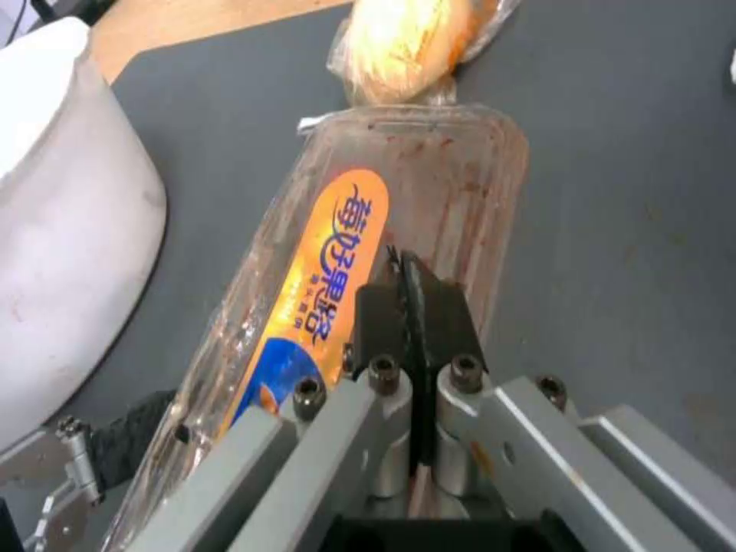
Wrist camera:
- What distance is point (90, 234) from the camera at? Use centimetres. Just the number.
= 20
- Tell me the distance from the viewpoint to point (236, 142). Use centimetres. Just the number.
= 29
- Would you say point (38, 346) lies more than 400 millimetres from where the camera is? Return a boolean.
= false
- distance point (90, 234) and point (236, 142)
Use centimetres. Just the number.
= 12
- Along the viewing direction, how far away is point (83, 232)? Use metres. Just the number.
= 0.20
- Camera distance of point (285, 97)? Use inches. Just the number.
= 11
